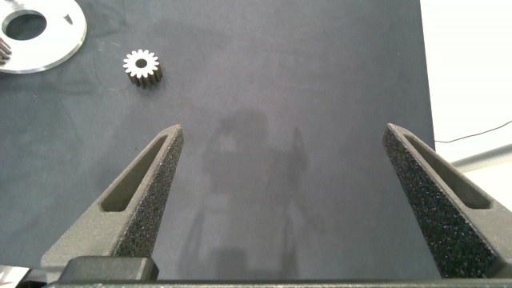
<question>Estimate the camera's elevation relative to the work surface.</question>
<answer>31.7 centimeters.</answer>
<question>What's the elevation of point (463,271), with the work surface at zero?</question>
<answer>24.3 centimeters.</answer>
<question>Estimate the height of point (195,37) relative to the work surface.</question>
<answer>0.0 centimeters.</answer>
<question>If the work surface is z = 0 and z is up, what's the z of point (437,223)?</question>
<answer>23.6 centimeters.</answer>
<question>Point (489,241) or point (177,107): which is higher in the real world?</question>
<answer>Point (489,241).</answer>
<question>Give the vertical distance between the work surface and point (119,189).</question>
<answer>22.5 centimeters.</answer>
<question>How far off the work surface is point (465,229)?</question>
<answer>24.9 centimeters.</answer>
